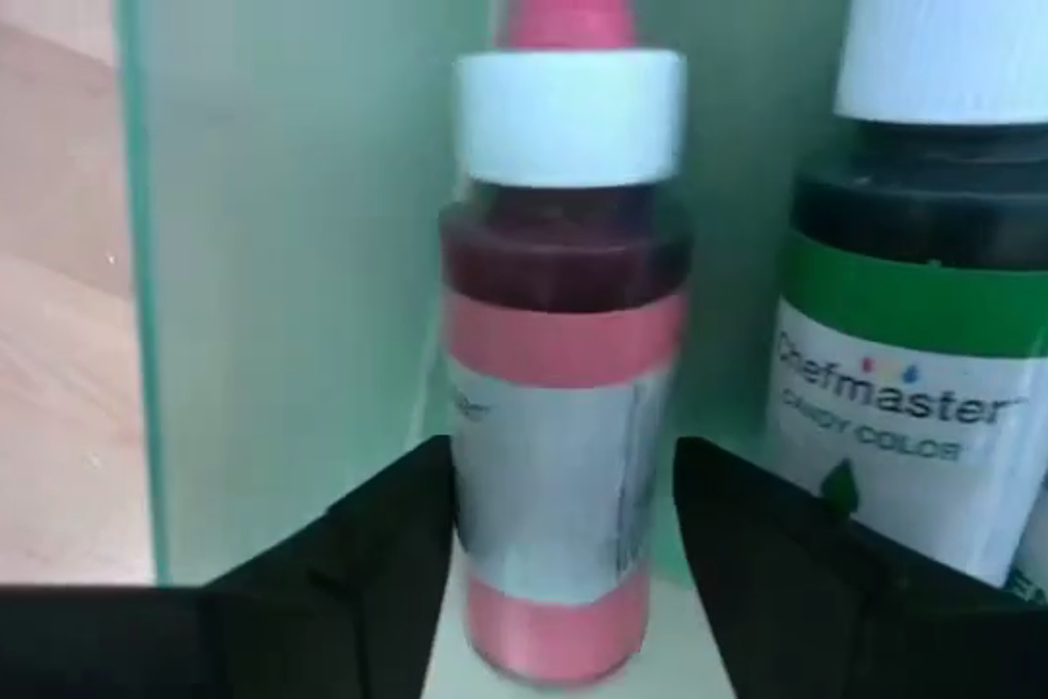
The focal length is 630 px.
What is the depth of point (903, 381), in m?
0.07
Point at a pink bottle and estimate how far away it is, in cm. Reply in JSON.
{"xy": [563, 239], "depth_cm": 7.5}
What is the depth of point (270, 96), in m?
0.11
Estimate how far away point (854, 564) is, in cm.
6.4
